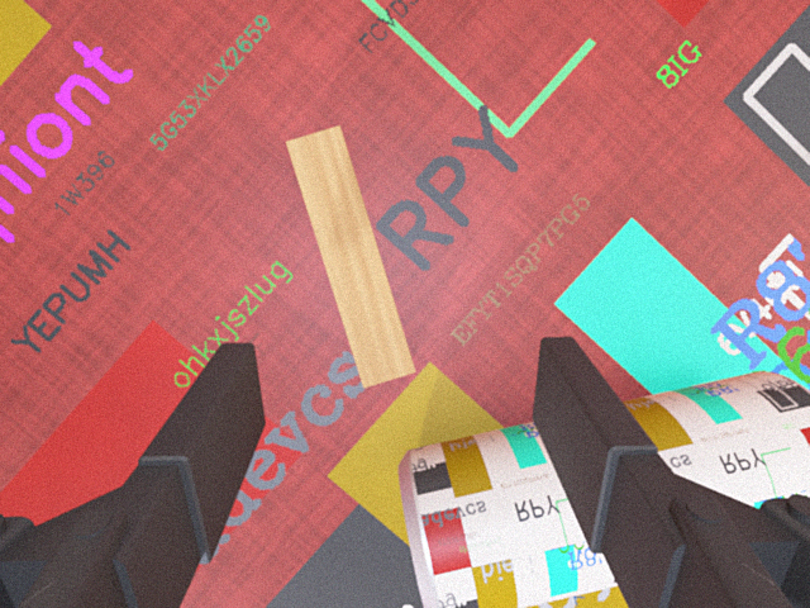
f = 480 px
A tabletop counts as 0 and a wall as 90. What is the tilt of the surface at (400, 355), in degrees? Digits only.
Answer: 0
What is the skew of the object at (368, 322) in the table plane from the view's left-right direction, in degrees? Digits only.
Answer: 73
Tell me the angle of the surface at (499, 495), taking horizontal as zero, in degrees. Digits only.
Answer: 39
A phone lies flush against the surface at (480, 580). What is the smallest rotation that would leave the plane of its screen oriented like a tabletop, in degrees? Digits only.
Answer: 6
